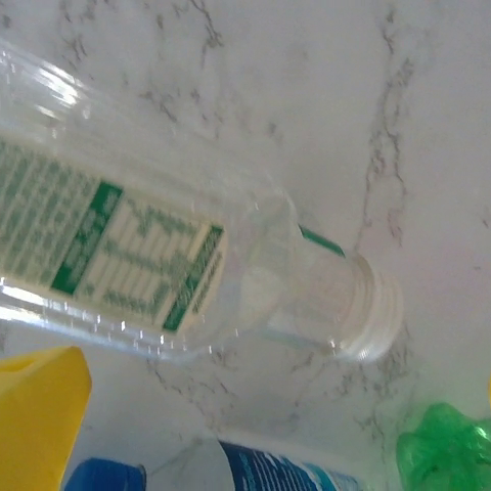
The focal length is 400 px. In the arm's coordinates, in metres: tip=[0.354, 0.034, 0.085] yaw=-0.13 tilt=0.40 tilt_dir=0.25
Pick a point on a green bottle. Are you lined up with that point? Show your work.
Green bottle: at (446, 458)
Going straight down, the gripper lands at: (220, 254)
Offset right in the image ≈ 0.100 m
Offset up in the image ≈ -0.111 m
Image right, in the arm's axes = (cos(yaw), sin(yaw)) = (cos(-0.13), sin(-0.13)) = (0.992, -0.130)
Image up, in the arm's axes = (-sin(yaw), cos(yaw)) = (0.130, 0.992)
Move = offset right × image right + offset up × image up = 0.100 × (0.992, -0.130) + (-0.111) × (0.130, 0.992) = (0.085, -0.123) m
New position = tip + move = (0.354, 0.034) + (0.085, -0.123) = (0.439, -0.089) m
Distance to move = √(0.085² + (-0.123)²) = 0.150 m
Lined up (within 0.02 m)? 0.150 ≥ 0.02, so no
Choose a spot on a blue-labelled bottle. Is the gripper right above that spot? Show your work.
Blue-labelled bottle: at (265, 474)
Going straight down, the gripper lands at: (220, 254)
Offset right in the image ≈ 0.008 m
Offset up in the image ≈ -0.095 m
Image right, in the arm's axes = (cos(yaw), sin(yaw)) = (cos(-0.13), sin(-0.13)) = (0.992, -0.130)
Image up, in the arm's axes = (-sin(yaw), cos(yaw)) = (0.130, 0.992)
Move = offset right × image right + offset up × image up = 0.008 × (0.992, -0.130) + (-0.095) × (0.130, 0.992) = (-0.004, -0.095) m
New position = tip + move = (0.354, 0.034) + (-0.004, -0.095) = (0.350, -0.061) m
Distance to move = √((-0.004)² + (-0.095)²) = 0.095 m
Lined up (within 0.02 m)? 0.095 ≥ 0.02, so no
